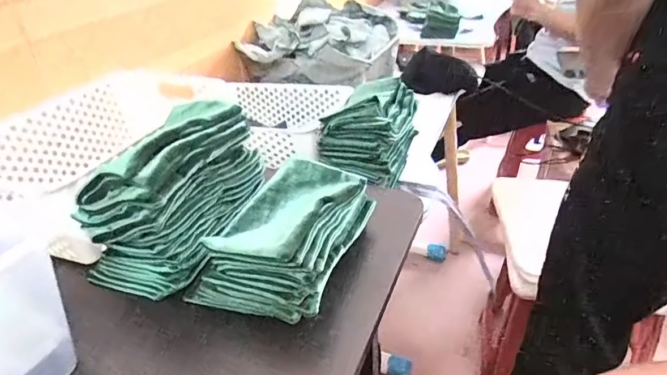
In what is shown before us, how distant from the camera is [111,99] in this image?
0.704 metres

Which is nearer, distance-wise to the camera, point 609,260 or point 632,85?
point 632,85

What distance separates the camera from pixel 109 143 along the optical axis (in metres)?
0.699

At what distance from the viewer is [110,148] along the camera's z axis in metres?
0.700

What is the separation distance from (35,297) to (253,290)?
0.170 metres

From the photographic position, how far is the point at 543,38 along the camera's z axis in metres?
1.393

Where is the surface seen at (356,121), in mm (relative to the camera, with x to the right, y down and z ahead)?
(34, -99, 675)

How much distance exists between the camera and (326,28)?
0.989m

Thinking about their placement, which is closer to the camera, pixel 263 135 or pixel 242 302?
pixel 242 302

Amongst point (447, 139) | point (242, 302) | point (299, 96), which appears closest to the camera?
point (242, 302)

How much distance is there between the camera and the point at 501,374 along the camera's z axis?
1.096 metres

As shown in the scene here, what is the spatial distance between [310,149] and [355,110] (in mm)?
97

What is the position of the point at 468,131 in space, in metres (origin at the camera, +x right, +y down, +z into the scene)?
(0.497, -0.205, 1.654)

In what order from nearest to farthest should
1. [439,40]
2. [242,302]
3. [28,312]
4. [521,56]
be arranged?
1. [28,312]
2. [242,302]
3. [439,40]
4. [521,56]

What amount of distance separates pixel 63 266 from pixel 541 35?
1406 mm

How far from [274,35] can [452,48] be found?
0.542 meters

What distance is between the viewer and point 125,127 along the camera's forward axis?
72.5cm

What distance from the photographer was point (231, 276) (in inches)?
16.27

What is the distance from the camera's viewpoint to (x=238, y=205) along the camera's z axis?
0.525 meters

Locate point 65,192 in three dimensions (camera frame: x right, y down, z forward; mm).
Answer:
(-259, 5, 434)

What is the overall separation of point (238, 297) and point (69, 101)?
43.2 centimetres

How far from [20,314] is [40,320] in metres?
0.018
